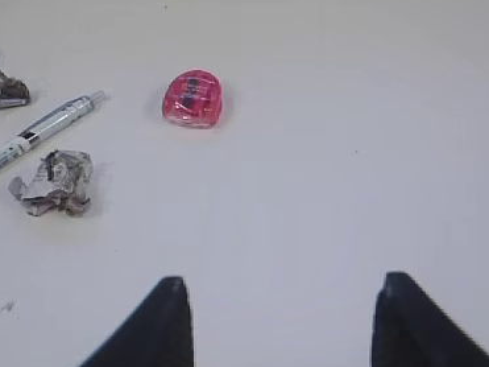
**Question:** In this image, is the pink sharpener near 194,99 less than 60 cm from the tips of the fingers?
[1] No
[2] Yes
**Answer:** [2]

